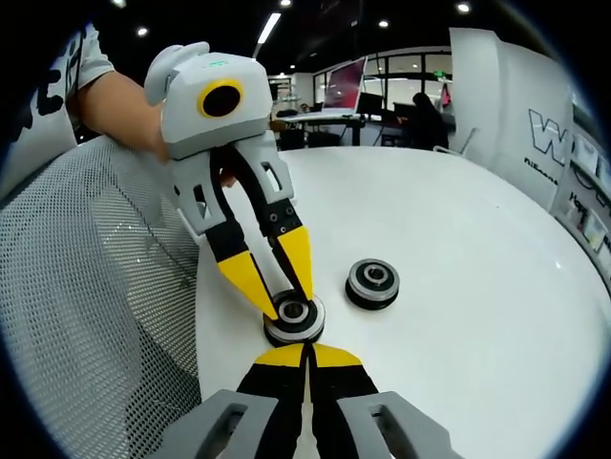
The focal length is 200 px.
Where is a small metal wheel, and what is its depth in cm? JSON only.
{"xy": [300, 324], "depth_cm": 12.2}
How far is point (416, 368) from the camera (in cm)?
10.4
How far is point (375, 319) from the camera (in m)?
0.140
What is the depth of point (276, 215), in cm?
12.8
